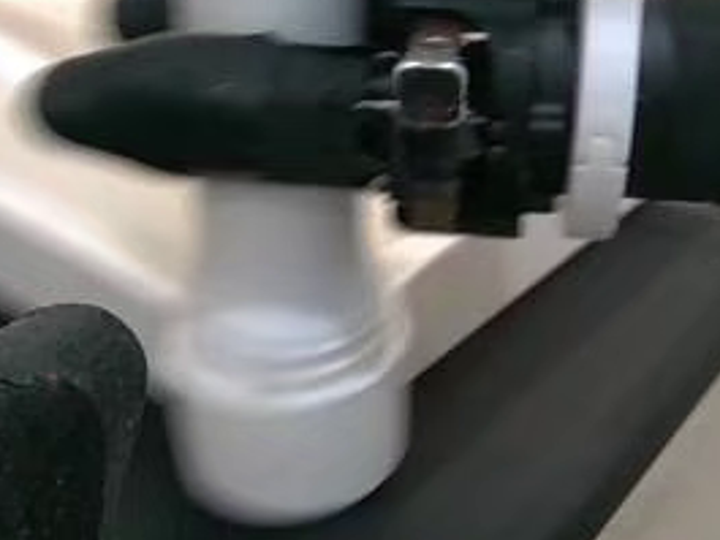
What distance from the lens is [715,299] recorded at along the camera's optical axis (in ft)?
1.181

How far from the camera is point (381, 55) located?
0.210m

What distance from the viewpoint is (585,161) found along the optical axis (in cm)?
20.5

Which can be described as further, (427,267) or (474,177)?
(427,267)

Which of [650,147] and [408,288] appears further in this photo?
[408,288]

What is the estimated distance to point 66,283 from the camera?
32.7 centimetres

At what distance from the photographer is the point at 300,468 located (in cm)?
26.9

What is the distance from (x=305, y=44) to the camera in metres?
0.211

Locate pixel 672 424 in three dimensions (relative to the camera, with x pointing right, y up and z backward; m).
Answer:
(0.085, -0.042, -0.302)

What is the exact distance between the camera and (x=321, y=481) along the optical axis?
0.272m

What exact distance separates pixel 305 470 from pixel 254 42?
0.357 ft

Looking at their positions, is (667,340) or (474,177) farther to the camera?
(667,340)

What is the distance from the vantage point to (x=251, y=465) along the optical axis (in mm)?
268

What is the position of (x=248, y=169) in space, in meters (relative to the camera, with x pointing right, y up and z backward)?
(-0.022, 0.020, -0.218)

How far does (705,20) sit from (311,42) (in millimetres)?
75

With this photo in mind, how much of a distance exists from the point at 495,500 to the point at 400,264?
66mm

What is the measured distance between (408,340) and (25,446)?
0.737 feet

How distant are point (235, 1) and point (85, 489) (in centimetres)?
14.0

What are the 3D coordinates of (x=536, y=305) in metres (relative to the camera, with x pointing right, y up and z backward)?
(0.057, -0.011, -0.356)

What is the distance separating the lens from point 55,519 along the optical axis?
81 mm

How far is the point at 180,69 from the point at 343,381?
0.089 metres
